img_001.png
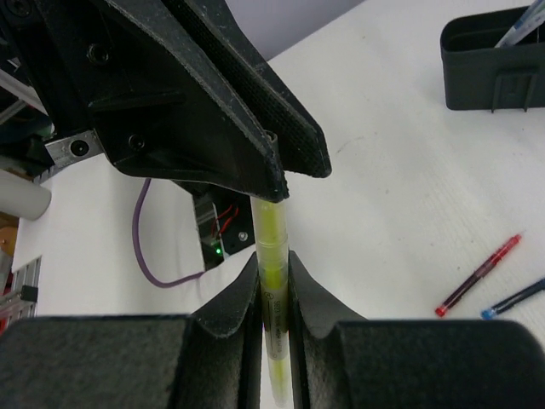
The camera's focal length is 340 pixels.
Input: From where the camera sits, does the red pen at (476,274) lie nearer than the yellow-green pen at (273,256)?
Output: No.
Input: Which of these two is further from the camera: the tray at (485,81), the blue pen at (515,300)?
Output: The tray.
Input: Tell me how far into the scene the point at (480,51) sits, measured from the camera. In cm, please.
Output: 33 centimetres.
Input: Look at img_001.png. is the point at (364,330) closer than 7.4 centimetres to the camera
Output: Yes.
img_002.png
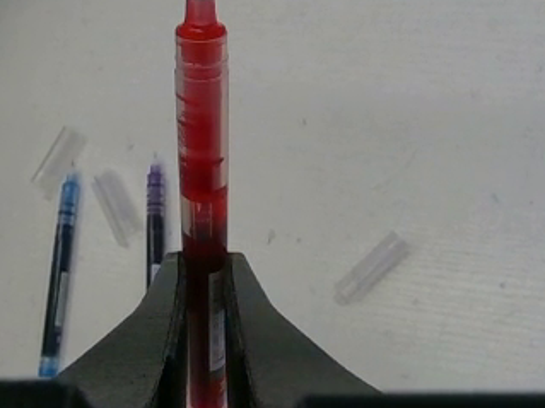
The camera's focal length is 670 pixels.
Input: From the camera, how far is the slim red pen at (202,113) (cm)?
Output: 12 centimetres.
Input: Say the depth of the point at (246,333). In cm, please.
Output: 10 centimetres.
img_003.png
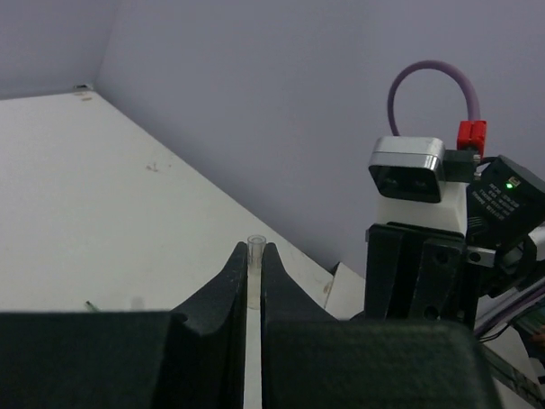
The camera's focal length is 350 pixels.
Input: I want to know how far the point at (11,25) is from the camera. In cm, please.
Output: 60 centimetres.
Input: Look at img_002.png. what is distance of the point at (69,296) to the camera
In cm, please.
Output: 37 centimetres.
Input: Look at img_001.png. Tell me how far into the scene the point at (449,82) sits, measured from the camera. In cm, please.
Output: 39 centimetres.
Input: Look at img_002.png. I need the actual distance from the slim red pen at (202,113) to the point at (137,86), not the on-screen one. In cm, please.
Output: 29 centimetres.
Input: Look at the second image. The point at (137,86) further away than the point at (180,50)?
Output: Yes.
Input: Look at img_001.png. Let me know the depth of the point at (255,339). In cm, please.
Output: 9 centimetres.
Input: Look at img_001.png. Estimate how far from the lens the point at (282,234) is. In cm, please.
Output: 10 centimetres.
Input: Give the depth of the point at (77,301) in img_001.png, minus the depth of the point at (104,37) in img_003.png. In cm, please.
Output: -20 centimetres.
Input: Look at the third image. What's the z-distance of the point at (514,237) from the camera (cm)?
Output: 26 centimetres.
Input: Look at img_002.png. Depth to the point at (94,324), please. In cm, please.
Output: 37 centimetres.
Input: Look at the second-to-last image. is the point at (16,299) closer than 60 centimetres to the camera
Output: Yes.
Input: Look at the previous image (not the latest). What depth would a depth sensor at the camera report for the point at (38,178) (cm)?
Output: 40 centimetres.
